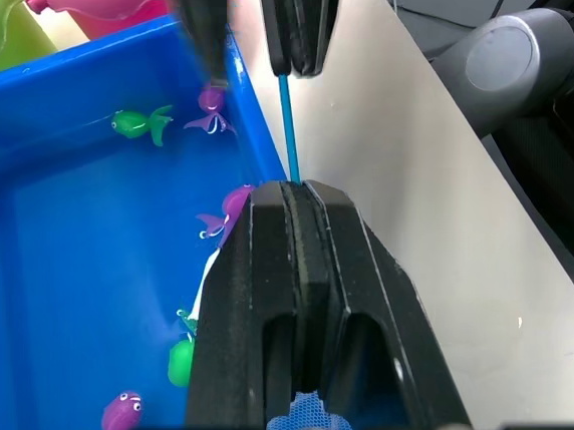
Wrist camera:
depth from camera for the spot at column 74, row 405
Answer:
0.200 m
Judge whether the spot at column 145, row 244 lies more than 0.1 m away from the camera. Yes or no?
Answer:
yes
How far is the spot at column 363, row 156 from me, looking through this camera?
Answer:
0.265 m
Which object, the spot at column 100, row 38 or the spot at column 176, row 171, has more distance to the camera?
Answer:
the spot at column 176, row 171
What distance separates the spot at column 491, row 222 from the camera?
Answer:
0.236 m
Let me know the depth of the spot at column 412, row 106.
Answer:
0.278 m
